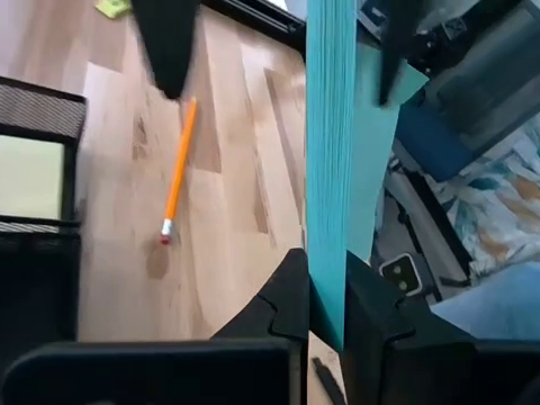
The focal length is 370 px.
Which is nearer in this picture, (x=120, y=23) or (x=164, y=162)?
(x=164, y=162)

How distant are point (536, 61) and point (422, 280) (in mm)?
1805

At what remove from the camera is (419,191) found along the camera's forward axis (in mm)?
2297

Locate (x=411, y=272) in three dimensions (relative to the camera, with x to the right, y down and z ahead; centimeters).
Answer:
(15.3, 7.6, 38.4)

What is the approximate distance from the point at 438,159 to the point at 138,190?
156.9 centimetres

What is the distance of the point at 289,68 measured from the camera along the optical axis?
581 mm

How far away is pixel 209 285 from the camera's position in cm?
30.3

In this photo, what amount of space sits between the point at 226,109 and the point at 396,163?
80.12 inches

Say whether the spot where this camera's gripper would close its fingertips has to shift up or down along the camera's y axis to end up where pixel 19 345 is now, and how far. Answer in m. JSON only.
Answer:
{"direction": "down", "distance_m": 0.062}

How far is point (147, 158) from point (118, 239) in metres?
0.088

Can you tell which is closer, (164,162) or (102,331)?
(102,331)

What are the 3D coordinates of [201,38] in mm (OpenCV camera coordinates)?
(-90, -218, 491)

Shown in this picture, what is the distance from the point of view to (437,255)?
6.742ft

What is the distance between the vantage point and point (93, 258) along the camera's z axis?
266mm

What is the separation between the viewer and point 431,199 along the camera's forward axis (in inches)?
87.86

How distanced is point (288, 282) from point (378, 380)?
0.027m

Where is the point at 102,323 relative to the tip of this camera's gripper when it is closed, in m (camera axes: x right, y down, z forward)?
(-0.127, 0.060, 0.138)

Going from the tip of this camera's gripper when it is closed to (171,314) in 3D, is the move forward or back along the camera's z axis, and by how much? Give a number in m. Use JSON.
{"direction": "forward", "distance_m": 0.165}

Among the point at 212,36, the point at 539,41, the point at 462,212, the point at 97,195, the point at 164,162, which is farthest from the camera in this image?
the point at 462,212

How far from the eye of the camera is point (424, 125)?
171.6 cm

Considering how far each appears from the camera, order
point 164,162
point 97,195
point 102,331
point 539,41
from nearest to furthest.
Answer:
point 102,331 < point 97,195 < point 164,162 < point 539,41

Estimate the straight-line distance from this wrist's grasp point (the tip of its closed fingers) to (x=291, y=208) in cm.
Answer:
29.8

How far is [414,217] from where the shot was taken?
2.165m

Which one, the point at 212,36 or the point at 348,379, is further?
the point at 212,36

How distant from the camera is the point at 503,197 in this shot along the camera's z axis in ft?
6.235

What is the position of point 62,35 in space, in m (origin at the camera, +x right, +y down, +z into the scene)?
(-0.200, -0.161, 0.363)

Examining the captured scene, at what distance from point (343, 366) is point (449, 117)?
212.4 centimetres
